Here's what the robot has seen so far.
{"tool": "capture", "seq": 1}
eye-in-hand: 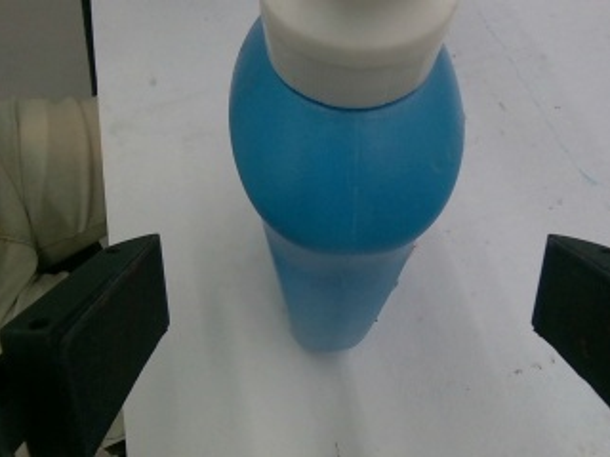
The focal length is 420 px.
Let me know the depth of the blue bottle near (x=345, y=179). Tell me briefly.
Depth: 2.8 inches.
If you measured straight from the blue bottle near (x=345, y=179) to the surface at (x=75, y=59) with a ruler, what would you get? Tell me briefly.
approx 52.8 inches
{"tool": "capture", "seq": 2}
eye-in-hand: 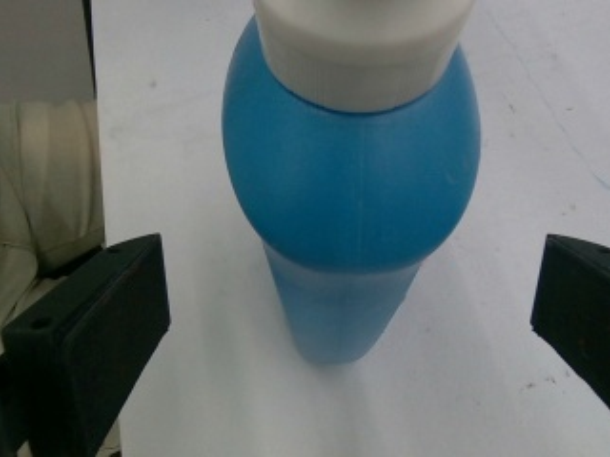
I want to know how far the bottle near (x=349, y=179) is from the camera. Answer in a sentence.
That's 2.6 inches.
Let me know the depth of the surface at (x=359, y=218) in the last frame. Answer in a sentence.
It's about 2.6 inches away.
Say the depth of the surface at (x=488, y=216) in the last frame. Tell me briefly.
Depth: 10.0 inches.
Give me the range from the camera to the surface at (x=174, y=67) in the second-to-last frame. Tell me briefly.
About 12.2 inches from the camera.
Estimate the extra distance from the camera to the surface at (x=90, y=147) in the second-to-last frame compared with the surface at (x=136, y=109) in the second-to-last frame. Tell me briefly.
About 5.5 inches further away.
